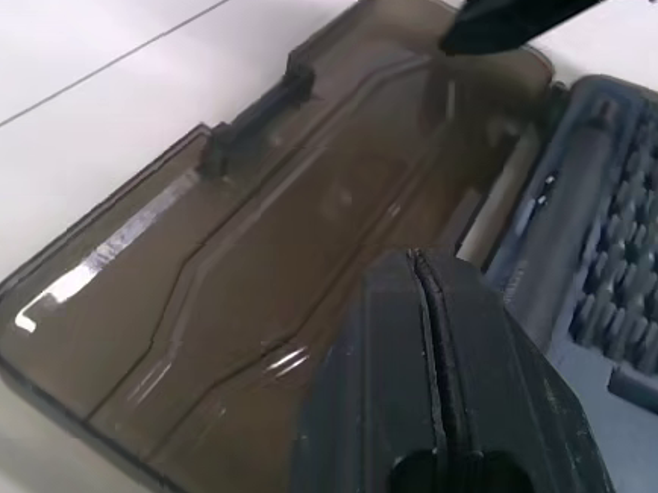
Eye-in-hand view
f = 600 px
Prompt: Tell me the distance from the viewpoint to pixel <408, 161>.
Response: Approximately 20.6 centimeters.

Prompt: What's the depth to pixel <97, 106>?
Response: Approximately 22.5 centimeters.

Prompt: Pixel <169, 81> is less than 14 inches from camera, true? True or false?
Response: true

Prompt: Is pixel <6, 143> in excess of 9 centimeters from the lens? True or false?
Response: true

